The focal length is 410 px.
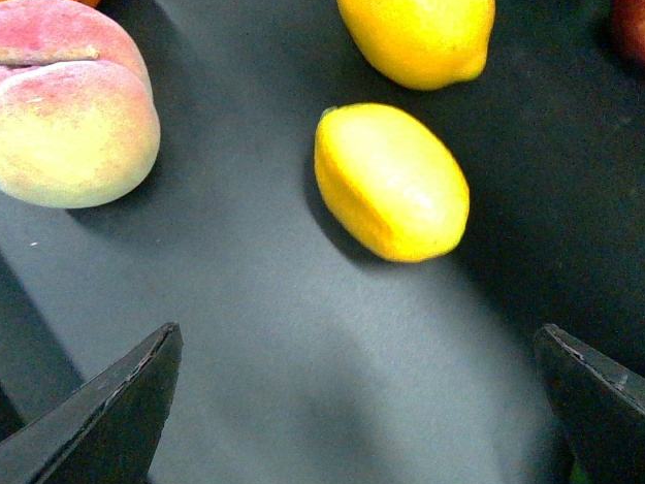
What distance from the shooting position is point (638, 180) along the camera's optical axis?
0.240 metres

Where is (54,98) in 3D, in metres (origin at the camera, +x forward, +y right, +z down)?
(0.144, -0.095, -0.051)

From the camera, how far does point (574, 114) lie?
0.802 feet

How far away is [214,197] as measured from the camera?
8.13 inches

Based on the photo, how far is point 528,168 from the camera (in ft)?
0.758

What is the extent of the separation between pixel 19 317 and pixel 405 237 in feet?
0.578

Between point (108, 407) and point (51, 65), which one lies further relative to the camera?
point (51, 65)

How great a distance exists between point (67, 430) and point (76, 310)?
14.3 cm

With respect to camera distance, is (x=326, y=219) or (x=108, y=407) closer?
(x=108, y=407)

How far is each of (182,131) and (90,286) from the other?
0.292 ft

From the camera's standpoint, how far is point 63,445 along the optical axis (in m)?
0.062

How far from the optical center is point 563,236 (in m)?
0.224

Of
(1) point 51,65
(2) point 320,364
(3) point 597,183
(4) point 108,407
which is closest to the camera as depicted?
(4) point 108,407

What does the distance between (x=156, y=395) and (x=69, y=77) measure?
0.124 m

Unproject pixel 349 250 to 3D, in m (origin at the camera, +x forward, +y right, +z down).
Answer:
(0.207, 0.013, 0.004)

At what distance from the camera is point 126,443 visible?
3.02 inches

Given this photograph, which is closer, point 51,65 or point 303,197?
point 51,65

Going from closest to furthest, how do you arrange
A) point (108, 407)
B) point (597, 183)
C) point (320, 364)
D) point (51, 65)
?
point (108, 407), point (51, 65), point (320, 364), point (597, 183)

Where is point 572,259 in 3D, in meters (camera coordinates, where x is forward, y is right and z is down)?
(0.221, 0.135, 0.010)

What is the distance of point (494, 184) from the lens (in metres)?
0.226

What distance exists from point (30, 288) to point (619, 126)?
332 millimetres

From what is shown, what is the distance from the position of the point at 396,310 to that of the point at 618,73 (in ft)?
0.685

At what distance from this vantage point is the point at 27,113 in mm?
141
